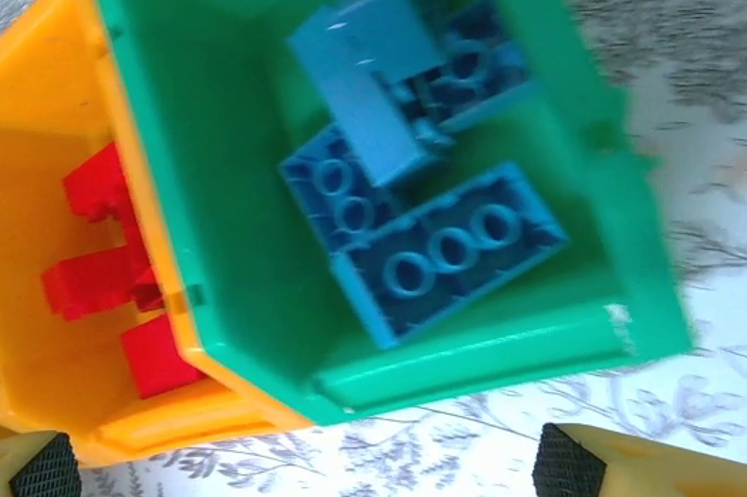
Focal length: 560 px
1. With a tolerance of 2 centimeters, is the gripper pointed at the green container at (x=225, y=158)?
no
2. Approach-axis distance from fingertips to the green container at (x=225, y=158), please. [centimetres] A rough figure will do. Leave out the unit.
11
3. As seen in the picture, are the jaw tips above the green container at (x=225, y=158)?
no
